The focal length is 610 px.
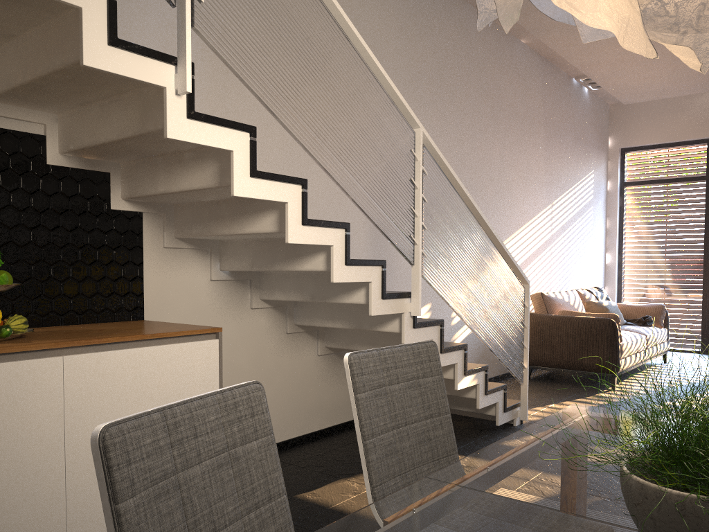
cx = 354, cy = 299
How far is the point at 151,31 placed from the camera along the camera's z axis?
3.04m

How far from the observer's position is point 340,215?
4.24 meters

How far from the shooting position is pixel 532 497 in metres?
1.16

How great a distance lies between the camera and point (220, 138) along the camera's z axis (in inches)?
89.8

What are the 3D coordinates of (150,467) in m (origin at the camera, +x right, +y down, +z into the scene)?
(-0.31, 0.26, 0.94)

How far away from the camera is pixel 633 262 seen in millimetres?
8952

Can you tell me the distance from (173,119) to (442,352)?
6.83 ft

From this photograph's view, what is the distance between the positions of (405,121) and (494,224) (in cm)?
319

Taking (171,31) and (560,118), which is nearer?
(171,31)

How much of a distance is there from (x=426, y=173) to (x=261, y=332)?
53.0 inches

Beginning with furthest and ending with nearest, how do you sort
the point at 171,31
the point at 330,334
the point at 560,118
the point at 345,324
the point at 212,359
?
the point at 560,118, the point at 330,334, the point at 345,324, the point at 171,31, the point at 212,359

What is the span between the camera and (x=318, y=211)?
405cm

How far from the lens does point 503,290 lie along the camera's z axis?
412 cm

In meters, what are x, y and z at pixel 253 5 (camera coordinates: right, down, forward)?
(-0.38, -1.11, 2.31)

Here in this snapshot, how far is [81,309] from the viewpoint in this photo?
9.15 ft

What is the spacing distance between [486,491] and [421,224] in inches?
87.1

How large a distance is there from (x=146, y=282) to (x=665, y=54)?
6.05 meters

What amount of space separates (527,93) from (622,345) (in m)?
2.84

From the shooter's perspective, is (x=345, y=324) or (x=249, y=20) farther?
(x=345, y=324)

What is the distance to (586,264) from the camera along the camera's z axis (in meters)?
8.33

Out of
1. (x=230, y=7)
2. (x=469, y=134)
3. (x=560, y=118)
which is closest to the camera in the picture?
(x=230, y=7)

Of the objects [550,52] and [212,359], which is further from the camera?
[550,52]

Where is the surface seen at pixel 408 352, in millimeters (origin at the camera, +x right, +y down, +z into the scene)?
(162, 160, 1848)
